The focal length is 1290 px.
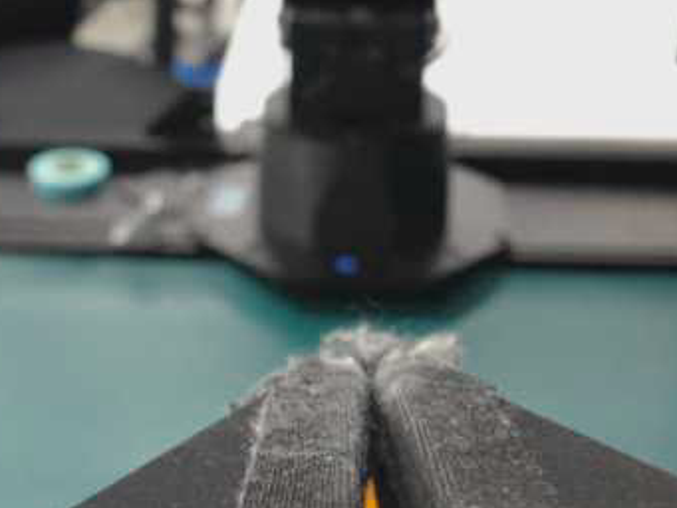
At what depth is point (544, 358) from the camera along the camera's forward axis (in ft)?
2.271

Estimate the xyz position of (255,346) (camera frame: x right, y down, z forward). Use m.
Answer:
(-0.045, 0.049, 0.690)

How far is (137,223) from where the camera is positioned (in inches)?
31.09

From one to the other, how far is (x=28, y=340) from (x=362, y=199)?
0.645ft

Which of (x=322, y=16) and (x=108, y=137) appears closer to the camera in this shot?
(x=322, y=16)

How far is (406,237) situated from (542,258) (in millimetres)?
98

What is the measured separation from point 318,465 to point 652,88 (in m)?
0.941

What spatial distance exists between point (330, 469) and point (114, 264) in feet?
2.207

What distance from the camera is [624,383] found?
2.211 feet

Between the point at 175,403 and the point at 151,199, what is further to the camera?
the point at 151,199

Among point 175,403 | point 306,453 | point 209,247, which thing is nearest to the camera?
point 306,453

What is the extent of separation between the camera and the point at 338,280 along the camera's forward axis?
0.714 meters

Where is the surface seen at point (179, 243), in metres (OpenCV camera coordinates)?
(-0.095, -0.007, 0.773)

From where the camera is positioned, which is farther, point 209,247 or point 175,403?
point 209,247

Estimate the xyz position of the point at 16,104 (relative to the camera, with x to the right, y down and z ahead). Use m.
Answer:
(-0.377, -0.176, 1.519)

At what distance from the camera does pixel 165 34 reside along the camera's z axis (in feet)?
7.070

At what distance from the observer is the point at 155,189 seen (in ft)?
2.746

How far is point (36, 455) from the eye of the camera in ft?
1.933

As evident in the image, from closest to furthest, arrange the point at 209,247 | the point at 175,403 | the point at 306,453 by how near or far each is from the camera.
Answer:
the point at 306,453
the point at 175,403
the point at 209,247

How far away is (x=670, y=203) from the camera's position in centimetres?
86.2

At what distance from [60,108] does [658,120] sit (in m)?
0.797

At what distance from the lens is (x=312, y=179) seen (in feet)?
2.351

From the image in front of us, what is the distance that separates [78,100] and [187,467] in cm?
147.3
